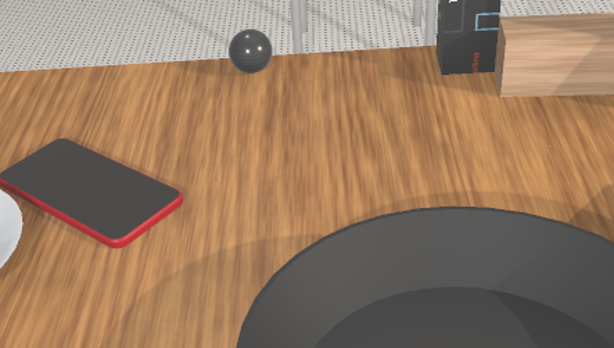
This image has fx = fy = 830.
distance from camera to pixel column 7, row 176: 25 inches
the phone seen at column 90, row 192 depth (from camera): 24 inches
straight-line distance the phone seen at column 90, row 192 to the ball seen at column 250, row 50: 8 inches
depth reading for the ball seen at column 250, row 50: 29 inches
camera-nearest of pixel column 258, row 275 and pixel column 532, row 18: pixel column 258, row 275
